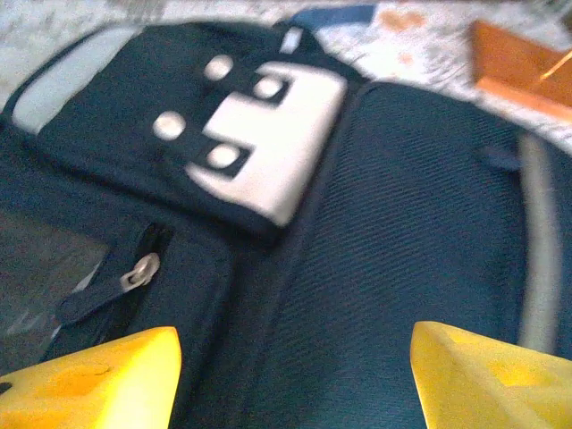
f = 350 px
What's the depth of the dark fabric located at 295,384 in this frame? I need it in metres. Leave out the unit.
0.122

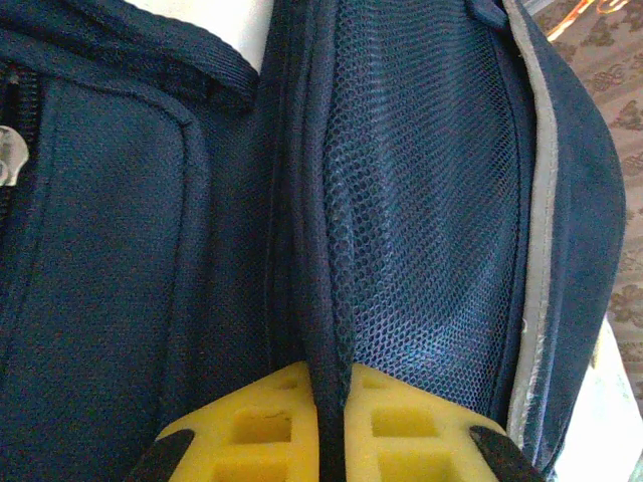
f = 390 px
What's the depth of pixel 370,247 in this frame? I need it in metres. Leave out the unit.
0.091

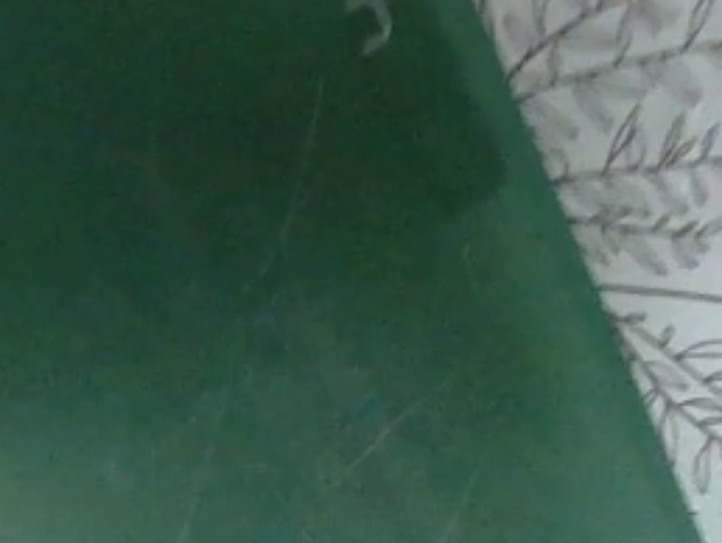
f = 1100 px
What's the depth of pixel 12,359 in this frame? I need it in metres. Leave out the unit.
0.121

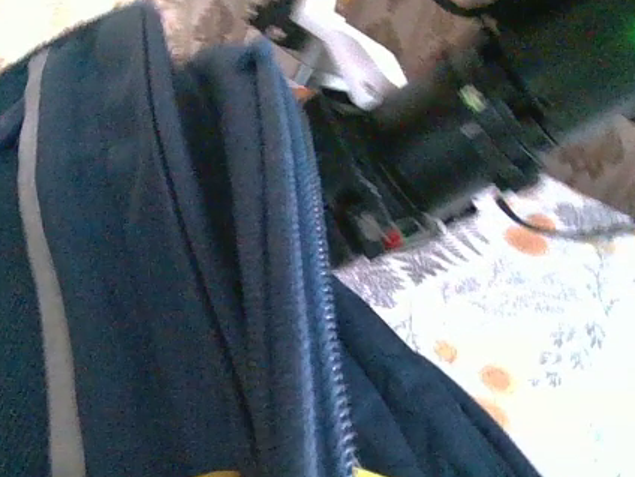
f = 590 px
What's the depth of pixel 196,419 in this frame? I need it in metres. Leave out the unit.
0.099

